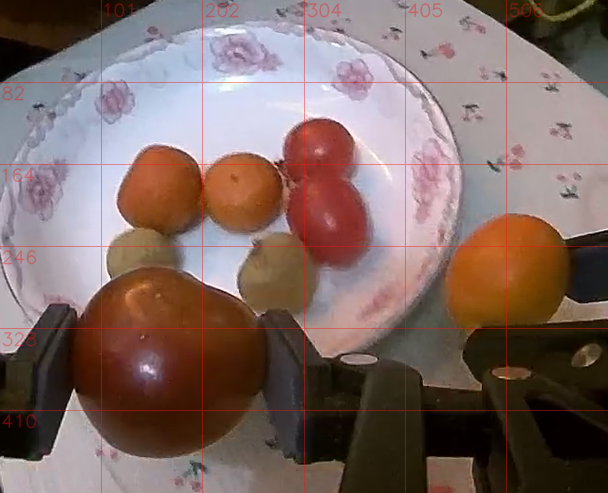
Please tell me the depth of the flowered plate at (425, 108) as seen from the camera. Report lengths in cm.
From the lens, the flowered plate at (425, 108) is about 28.1 cm away.
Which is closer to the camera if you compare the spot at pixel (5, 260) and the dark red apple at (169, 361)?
The nearer to the camera, of the spot at pixel (5, 260) and the dark red apple at (169, 361), is the dark red apple at (169, 361).
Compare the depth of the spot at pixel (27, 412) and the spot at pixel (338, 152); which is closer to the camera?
When the spot at pixel (27, 412) and the spot at pixel (338, 152) are compared by distance to the camera, the closer is the spot at pixel (27, 412).
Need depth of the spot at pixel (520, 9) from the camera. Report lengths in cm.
The camera is separated from the spot at pixel (520, 9) by 58.3 cm.
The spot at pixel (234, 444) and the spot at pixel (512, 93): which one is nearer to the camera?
Between the spot at pixel (234, 444) and the spot at pixel (512, 93), the one more in the foreground is the spot at pixel (234, 444).
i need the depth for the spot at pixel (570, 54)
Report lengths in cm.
Relative to the camera, the spot at pixel (570, 54) sits at a depth of 76.2 cm.
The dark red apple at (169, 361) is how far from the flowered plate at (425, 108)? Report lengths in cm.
Measured in 3D, the distance from the flowered plate at (425, 108) to the dark red apple at (169, 361) is 18.8 cm.
